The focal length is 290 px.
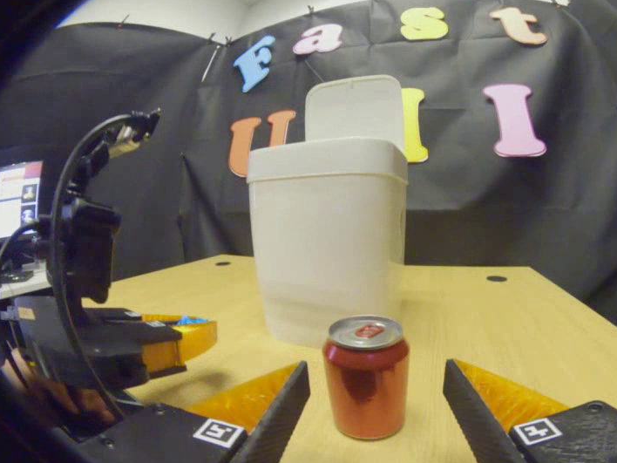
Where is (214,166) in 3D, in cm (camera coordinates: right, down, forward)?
(-43.5, -32.6, 118.3)

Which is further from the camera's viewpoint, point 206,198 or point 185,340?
point 206,198

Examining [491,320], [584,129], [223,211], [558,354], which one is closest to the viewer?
[558,354]

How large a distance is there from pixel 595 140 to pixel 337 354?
0.99 metres

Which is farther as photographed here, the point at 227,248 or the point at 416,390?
the point at 227,248

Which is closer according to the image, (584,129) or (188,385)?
(188,385)

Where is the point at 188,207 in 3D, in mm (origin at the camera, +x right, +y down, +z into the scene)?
(-568, -132, 1216)

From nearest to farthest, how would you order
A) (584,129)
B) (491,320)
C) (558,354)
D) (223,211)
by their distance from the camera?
1. (558,354)
2. (491,320)
3. (584,129)
4. (223,211)

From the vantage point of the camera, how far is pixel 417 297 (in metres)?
0.51

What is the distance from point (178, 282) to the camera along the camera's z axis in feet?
2.34

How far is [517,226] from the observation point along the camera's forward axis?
0.65m

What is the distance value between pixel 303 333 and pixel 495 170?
0.74 metres

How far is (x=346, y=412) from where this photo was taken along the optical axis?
6.60 inches

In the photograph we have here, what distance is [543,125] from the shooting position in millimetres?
565

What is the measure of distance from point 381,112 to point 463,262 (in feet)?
1.90

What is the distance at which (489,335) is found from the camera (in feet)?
1.00

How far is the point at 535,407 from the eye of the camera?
2.33 inches

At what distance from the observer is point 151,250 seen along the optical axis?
40.23 inches

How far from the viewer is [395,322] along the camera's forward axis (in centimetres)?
19.7

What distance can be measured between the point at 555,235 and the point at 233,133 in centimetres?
132.6

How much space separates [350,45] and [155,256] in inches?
49.28

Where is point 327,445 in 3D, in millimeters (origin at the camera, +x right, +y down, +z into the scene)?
(0, 196, 163)

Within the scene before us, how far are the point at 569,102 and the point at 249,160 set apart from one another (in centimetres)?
96.1
